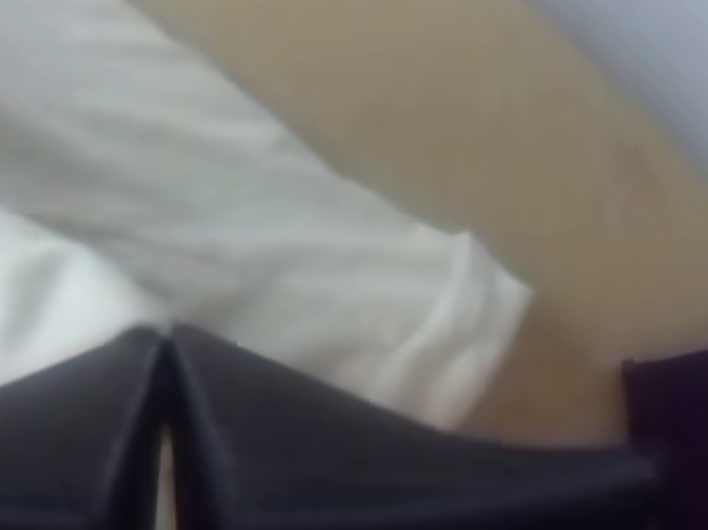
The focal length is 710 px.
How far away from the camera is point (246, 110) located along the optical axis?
29.8 centimetres

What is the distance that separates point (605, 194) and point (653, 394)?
111mm

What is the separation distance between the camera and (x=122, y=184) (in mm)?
266

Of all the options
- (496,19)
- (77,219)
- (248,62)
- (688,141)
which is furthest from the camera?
(688,141)

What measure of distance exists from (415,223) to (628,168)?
165mm

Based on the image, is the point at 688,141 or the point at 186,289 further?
the point at 688,141

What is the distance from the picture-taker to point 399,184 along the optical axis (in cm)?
31.8

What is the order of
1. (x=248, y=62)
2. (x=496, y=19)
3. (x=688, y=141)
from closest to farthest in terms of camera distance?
(x=248, y=62) < (x=496, y=19) < (x=688, y=141)

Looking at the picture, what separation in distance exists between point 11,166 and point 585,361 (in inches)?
10.63

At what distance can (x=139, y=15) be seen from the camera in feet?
0.968

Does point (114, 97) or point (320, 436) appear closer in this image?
point (320, 436)

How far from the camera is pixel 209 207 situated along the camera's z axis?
0.900 feet

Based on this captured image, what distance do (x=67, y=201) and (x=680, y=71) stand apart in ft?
1.431

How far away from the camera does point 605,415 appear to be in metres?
0.322

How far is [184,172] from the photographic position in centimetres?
27.8

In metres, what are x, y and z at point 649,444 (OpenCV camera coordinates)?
(0.145, 0.088, 0.314)

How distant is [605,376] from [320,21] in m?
0.223

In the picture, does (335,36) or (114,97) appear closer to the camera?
(114,97)

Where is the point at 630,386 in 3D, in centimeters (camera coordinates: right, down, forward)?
(13.6, 6.1, 32.4)

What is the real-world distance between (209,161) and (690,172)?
30.2 centimetres

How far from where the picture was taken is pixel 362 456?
56 mm

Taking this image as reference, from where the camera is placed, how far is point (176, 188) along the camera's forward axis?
274 millimetres

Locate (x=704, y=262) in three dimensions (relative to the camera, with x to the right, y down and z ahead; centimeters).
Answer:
(21.1, 0.6, 38.7)
